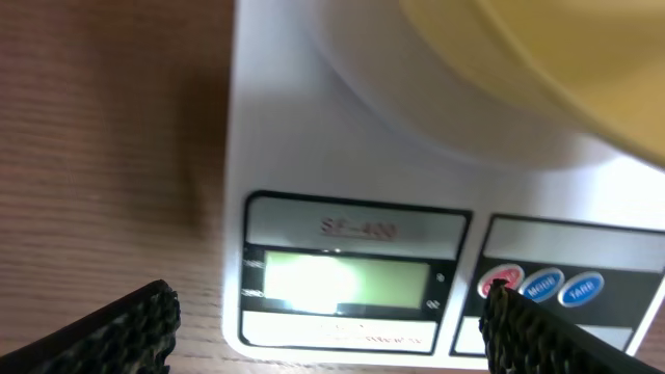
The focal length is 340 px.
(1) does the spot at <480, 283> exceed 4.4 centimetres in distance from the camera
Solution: Yes
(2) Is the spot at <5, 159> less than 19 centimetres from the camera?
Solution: Yes
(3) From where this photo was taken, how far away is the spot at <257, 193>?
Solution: Around 9.5 centimetres
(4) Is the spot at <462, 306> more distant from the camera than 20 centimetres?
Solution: No
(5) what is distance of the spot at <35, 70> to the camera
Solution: Around 10.4 centimetres
